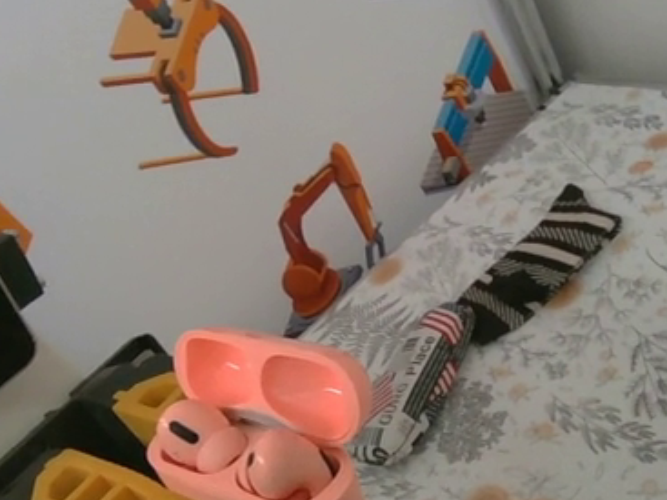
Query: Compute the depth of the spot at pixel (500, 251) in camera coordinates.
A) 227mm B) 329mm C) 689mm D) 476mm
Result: C) 689mm
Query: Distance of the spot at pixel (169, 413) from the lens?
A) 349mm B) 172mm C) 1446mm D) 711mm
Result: B) 172mm
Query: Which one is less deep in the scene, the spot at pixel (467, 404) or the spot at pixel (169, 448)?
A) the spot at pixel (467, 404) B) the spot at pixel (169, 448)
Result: B) the spot at pixel (169, 448)
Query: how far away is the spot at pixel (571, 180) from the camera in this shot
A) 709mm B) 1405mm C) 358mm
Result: A) 709mm
